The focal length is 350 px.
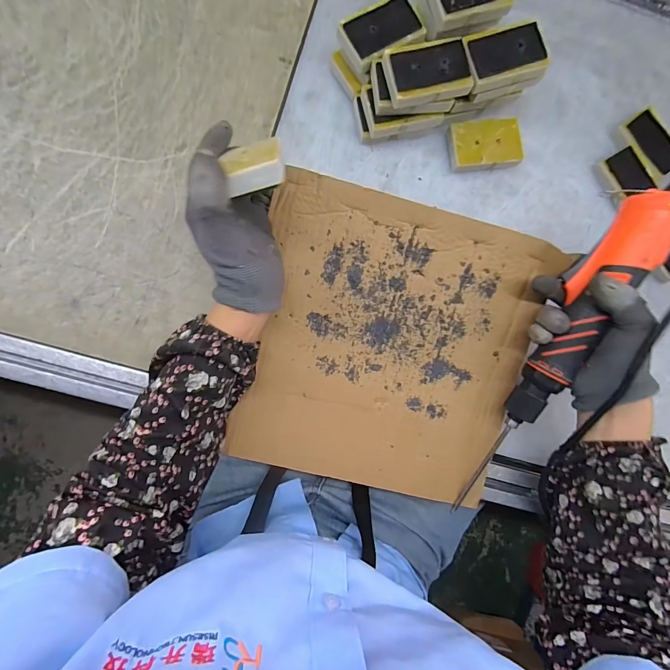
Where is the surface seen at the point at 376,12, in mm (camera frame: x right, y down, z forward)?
(43, -332, 366)

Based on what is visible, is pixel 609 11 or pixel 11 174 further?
pixel 609 11

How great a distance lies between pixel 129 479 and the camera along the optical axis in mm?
277

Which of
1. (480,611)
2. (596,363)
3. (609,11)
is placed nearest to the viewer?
(596,363)

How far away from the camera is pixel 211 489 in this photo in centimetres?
47.4

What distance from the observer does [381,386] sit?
1.221 feet

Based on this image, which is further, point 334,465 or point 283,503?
point 283,503

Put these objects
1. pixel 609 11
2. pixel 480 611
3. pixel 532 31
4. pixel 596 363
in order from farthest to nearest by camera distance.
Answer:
pixel 480 611 > pixel 609 11 > pixel 532 31 > pixel 596 363

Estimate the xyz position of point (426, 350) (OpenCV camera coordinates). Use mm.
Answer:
(95, 17, 369)

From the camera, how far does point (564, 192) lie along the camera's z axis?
0.427 meters

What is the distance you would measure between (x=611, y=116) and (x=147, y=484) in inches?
25.26

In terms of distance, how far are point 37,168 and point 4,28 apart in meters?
0.154

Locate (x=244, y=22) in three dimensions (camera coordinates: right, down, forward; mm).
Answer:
(-103, -354, 402)

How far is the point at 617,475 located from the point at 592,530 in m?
0.056

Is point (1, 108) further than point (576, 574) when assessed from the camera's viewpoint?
Yes

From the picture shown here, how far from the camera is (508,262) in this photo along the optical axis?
0.348 m

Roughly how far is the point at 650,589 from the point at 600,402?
15.1cm

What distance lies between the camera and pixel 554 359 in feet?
1.083

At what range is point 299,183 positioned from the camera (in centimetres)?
32.4

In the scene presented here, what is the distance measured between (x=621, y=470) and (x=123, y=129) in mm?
593

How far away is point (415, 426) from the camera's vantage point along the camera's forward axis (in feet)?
1.246

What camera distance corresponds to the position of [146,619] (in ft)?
0.668

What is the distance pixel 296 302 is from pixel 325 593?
0.239 m
